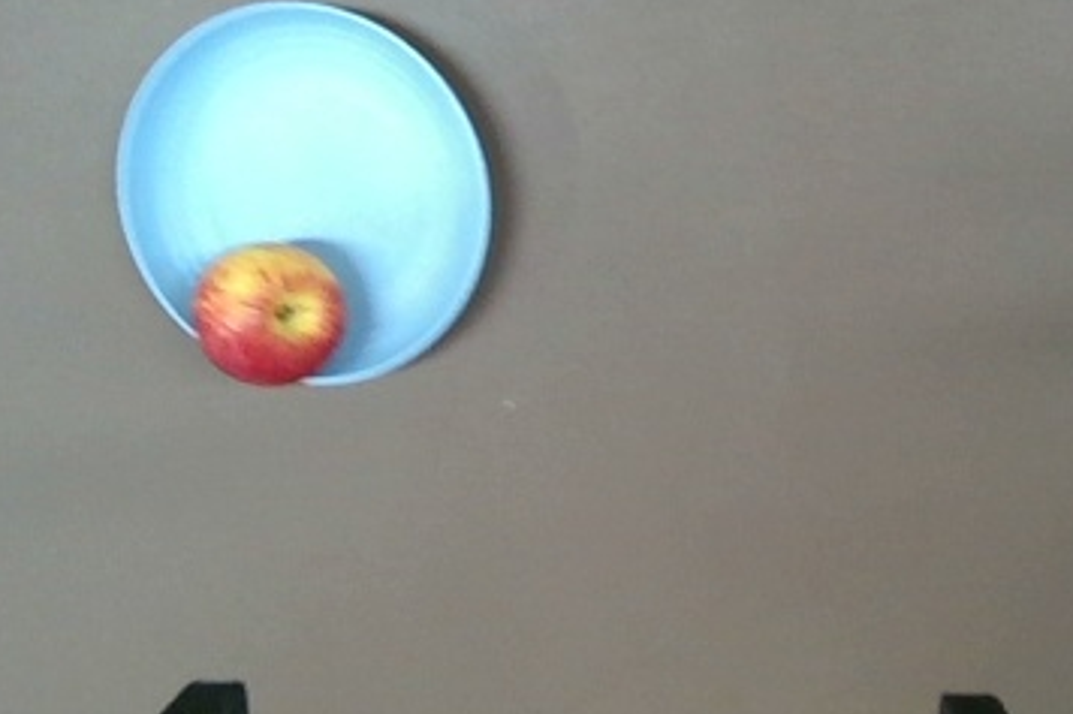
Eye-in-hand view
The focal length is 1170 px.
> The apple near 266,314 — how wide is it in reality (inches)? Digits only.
2.9
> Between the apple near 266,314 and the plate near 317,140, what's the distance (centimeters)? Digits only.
9.9
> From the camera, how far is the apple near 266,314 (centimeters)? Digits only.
58.6
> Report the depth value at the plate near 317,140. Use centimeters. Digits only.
61.6
